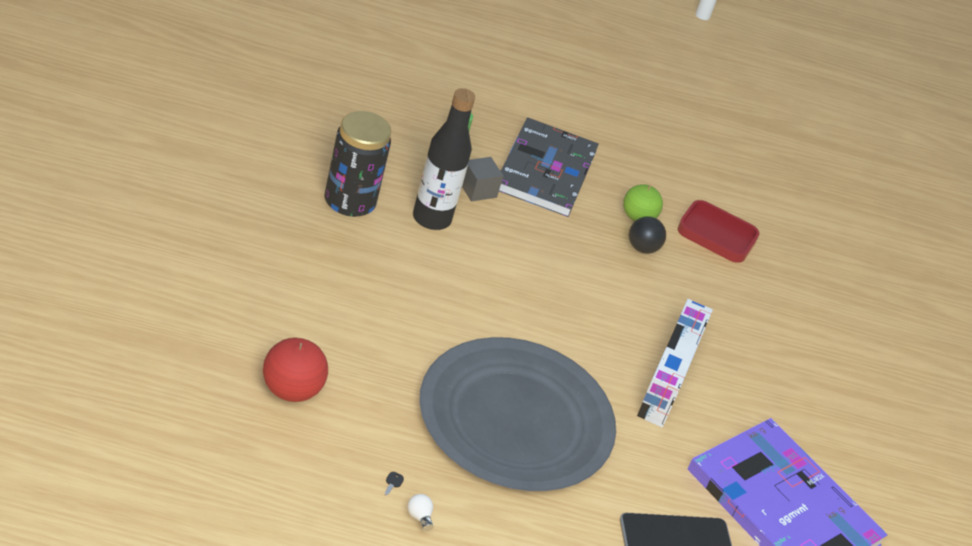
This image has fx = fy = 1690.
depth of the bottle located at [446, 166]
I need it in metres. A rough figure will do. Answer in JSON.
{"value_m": 2.4}
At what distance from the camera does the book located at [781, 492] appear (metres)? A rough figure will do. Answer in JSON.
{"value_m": 2.2}
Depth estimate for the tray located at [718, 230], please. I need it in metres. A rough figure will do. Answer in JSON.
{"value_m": 2.6}
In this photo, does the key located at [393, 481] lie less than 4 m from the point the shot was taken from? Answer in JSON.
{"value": true}
